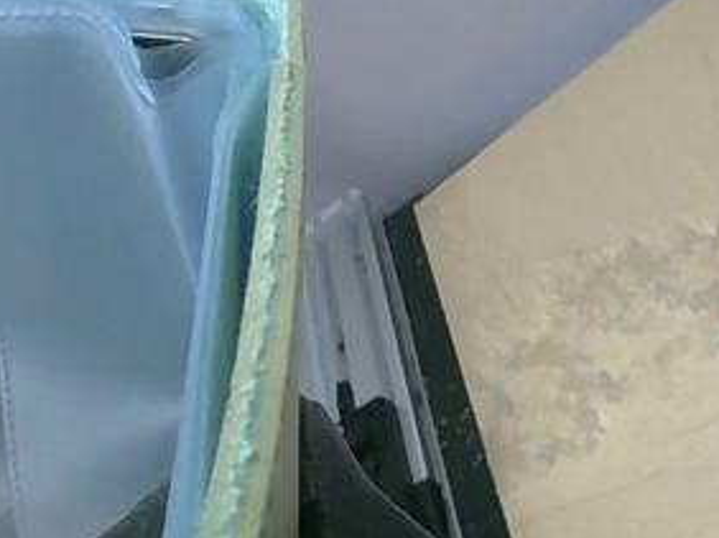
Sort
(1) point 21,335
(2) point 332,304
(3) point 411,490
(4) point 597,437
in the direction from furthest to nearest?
1. (2) point 332,304
2. (3) point 411,490
3. (4) point 597,437
4. (1) point 21,335

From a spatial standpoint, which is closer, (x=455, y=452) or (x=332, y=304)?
(x=455, y=452)

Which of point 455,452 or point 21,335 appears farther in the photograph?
point 455,452

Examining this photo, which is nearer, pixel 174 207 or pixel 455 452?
pixel 174 207

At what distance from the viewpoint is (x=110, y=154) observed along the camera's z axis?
0.125 metres

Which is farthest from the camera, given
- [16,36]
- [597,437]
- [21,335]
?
[597,437]

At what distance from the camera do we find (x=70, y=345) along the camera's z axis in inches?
5.87

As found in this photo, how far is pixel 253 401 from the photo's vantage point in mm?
79

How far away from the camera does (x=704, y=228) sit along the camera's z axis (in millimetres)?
534

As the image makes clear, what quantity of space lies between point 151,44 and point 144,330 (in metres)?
0.047

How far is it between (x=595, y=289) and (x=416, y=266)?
152 mm

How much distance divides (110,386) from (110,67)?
5.7 cm

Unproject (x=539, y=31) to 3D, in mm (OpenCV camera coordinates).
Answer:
(119, -158, 686)

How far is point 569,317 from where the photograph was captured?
1.859 ft

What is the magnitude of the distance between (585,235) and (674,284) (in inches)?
2.93

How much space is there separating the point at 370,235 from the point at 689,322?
27.7cm

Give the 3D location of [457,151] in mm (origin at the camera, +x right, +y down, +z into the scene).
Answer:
(70, -85, 742)

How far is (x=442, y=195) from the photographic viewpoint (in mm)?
706

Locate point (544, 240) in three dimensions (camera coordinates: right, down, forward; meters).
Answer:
(0.109, -0.016, 0.612)

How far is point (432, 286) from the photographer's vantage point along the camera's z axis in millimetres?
663

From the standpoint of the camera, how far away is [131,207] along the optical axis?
130 mm

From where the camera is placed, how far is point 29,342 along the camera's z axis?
149mm

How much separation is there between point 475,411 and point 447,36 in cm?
25.7
